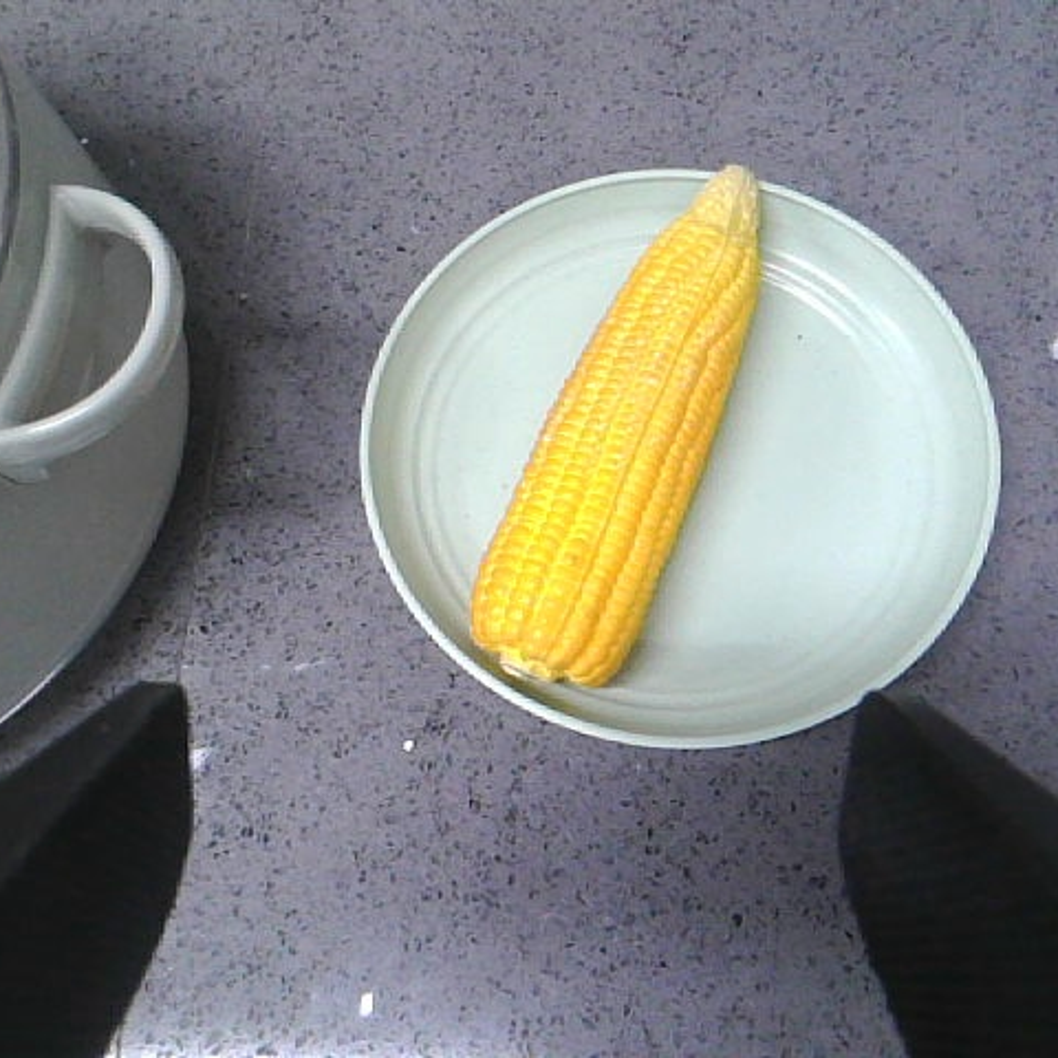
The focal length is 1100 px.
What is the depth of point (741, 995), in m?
0.311
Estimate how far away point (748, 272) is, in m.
0.337
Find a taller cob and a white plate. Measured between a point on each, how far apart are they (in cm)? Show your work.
Taller cob: pixel (589, 527), depth ≈ 30.7 cm
White plate: pixel (840, 519), depth ≈ 35.0 cm
Offset in the image plane ≈ 8.2 cm
Depth offset = 35.0 - 30.7 = 4.3 cm
Straight-line distance = sqrt(offset in the image plane^2 + depth offset^2) = sqrt(8.2^2 + 4.3^2) = 9.3 cm
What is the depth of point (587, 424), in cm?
31.7
